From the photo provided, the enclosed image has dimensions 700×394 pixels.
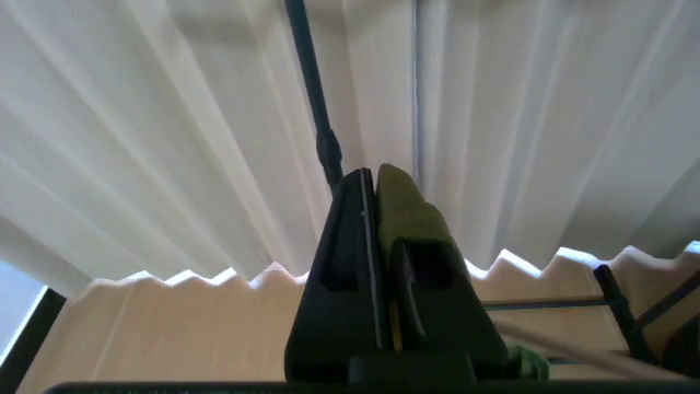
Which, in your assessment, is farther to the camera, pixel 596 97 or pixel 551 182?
pixel 551 182

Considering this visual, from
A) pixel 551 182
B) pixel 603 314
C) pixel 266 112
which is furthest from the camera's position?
pixel 603 314

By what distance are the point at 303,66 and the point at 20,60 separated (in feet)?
2.16

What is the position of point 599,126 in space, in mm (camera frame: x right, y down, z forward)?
(524, -143, 748)

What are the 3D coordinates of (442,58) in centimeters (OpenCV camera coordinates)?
(16.0, -23.3, 61.4)

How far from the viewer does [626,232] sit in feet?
3.48

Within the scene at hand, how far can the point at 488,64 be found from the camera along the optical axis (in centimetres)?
67.9

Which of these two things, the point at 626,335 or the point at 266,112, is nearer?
the point at 266,112

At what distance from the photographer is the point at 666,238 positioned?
1081 millimetres

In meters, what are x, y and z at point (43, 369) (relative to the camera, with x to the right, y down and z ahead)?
(-1.096, 0.626, 1.273)

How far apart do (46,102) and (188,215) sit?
418 mm

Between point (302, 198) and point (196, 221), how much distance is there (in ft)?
1.08

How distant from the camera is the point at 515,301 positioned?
1.15 meters

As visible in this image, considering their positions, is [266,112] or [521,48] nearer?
[521,48]

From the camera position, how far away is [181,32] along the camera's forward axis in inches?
23.61

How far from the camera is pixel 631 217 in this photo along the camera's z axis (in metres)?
1.01

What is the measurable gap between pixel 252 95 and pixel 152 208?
0.54m

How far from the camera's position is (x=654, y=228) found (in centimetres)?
104.7

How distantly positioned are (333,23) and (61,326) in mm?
1537

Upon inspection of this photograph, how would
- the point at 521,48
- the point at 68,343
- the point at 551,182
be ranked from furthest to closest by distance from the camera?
the point at 68,343 → the point at 551,182 → the point at 521,48

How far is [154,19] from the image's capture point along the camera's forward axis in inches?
23.92

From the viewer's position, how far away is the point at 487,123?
30.67 inches

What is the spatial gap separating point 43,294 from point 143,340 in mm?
475
